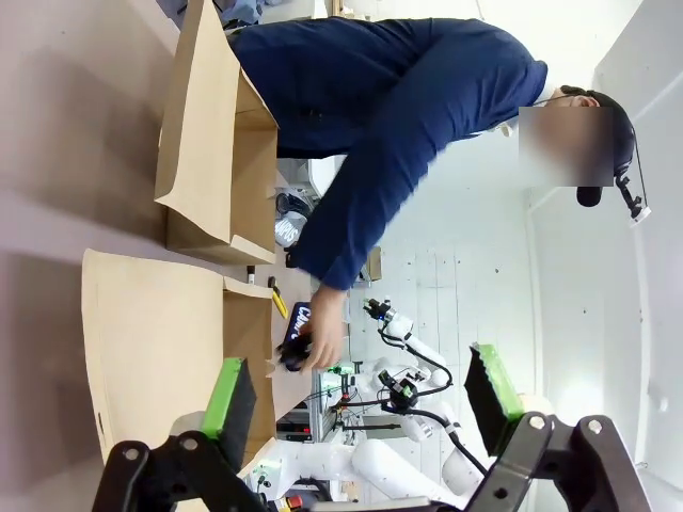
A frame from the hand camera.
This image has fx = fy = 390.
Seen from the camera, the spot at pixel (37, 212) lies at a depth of 0.239 m.
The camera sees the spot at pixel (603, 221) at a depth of 2.229 m.
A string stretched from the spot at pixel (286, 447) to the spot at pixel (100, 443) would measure 0.876 m.
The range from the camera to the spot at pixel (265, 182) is 0.616 m.
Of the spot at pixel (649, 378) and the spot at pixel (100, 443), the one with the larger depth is the spot at pixel (649, 378).
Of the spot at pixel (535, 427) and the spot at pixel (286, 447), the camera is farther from the spot at pixel (286, 447).
